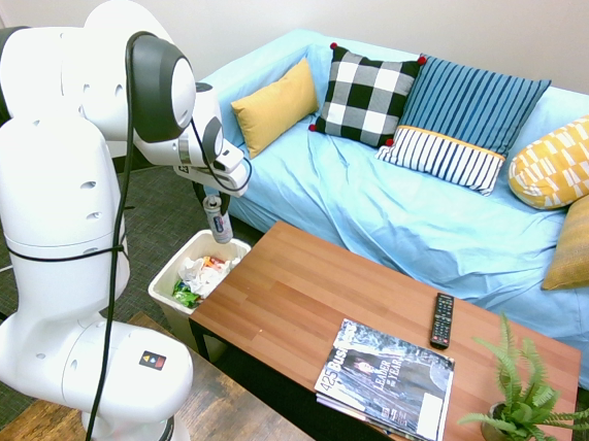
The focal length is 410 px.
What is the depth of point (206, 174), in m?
0.98
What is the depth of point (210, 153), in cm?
80.1
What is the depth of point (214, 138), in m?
0.80
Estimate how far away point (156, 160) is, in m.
0.81
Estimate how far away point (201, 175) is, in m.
0.99
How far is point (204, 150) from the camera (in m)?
0.79
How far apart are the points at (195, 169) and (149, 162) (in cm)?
18.4
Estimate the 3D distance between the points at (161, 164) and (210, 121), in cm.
13.2
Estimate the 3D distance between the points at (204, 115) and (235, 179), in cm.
17.5
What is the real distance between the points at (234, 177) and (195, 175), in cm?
12.8
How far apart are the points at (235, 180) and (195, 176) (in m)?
0.13
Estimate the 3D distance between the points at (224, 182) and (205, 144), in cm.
18.8
